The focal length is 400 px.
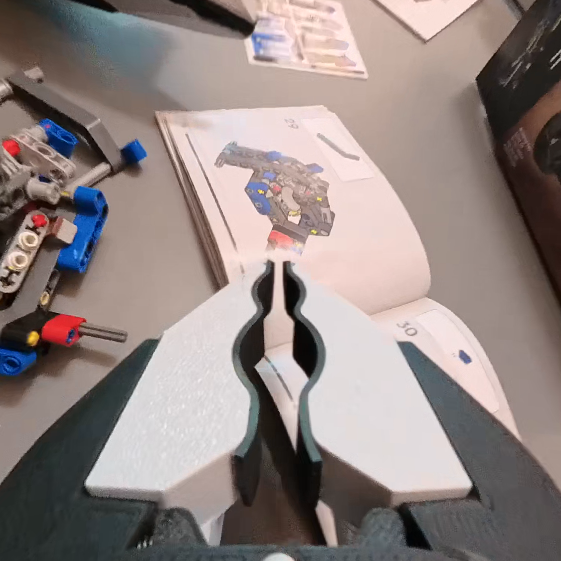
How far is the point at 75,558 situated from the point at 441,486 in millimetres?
55

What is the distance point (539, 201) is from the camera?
0.829 feet

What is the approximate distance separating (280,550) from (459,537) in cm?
2.6

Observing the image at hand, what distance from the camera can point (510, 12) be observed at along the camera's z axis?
39.6 cm

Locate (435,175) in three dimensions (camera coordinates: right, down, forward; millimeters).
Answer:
(98, -66, 260)

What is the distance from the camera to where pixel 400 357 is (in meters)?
0.089

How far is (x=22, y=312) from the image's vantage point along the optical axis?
0.442 ft

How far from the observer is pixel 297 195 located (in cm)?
19.9

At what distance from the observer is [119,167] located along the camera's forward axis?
191 mm

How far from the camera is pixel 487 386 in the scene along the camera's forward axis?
0.590 ft

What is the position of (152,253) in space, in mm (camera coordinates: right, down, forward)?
(-56, -11, 179)

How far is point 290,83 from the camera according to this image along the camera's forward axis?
0.257 meters

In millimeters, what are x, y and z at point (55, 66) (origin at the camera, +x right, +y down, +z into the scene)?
(-113, -107, 208)

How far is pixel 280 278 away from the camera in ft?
0.566
